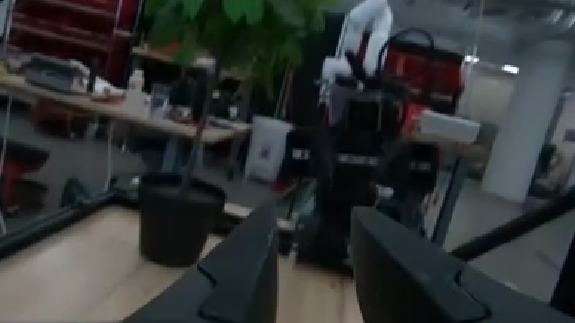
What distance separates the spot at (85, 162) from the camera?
Somewhere near 3807 millimeters.
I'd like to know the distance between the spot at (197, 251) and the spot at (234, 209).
About 264 millimeters.
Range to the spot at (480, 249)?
734 millimeters or so.
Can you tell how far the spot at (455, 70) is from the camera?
The depth is 4107 millimeters.
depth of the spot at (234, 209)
Around 904 millimeters.
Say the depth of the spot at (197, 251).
Roughly 642 millimeters.
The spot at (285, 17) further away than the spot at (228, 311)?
Yep.
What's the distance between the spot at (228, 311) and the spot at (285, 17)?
Around 469 millimeters, point to point.
